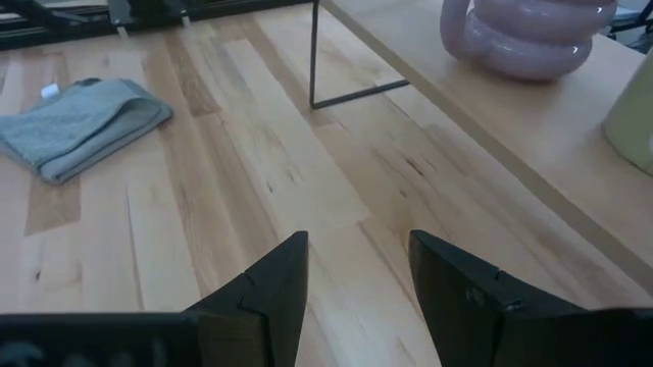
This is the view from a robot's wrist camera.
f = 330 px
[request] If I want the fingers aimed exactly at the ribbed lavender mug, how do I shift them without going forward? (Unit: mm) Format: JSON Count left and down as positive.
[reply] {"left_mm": -119, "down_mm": -71}
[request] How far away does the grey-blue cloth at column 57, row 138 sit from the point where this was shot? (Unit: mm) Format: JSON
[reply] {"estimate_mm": 373}
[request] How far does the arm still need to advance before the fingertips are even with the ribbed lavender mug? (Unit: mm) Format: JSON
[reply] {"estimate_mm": 140}
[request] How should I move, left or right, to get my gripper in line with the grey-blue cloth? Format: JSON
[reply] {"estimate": "left"}
